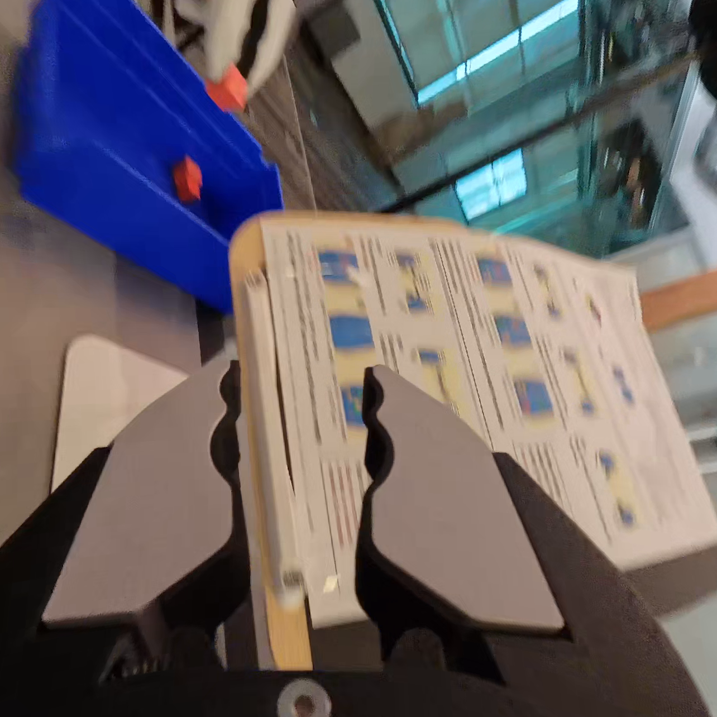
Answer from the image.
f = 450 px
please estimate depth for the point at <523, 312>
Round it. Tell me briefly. That's 41 cm.
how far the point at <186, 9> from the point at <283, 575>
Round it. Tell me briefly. Somewhere around 39 cm.
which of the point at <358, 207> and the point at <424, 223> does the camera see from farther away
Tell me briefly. The point at <358, 207> is deeper.
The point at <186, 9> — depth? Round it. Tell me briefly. It's roughly 33 cm from the lens.
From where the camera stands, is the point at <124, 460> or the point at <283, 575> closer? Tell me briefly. Should be the point at <124, 460>.
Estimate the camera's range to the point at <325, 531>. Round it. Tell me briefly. That's 27 cm.
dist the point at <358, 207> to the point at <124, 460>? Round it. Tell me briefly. Best guess: 512 cm.
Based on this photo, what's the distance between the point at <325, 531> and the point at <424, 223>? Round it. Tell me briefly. About 27 cm.
